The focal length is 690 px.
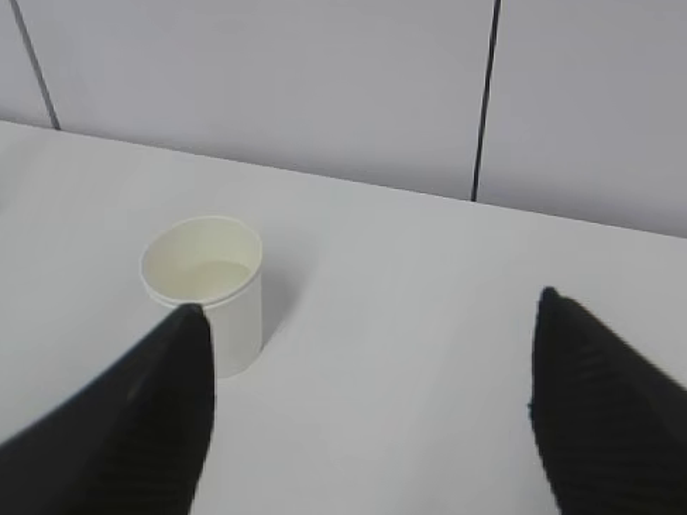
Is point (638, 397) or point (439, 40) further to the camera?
point (439, 40)

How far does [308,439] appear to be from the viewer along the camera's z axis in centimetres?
43.4

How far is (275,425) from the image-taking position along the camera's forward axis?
44.1 centimetres

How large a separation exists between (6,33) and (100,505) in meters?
0.642

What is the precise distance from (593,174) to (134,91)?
402mm

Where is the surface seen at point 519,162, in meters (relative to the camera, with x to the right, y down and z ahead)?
(0.144, -0.077, 0.556)

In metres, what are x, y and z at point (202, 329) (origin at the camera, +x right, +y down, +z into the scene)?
(-0.023, 0.012, 0.118)

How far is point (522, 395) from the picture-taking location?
0.449 metres

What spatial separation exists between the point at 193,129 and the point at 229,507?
349 mm

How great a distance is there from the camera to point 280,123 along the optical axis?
599mm

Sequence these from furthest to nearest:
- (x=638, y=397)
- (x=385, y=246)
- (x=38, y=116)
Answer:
(x=38, y=116), (x=385, y=246), (x=638, y=397)

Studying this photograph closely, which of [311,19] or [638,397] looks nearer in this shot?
[638,397]

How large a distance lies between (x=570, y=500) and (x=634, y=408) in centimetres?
2.6

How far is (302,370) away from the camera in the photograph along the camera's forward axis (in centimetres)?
46.9

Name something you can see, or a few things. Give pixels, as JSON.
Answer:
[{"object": "cup", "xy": [208, 292]}]

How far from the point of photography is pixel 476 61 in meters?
0.502

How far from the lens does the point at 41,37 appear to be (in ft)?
1.990

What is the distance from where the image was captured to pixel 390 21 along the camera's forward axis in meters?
0.499
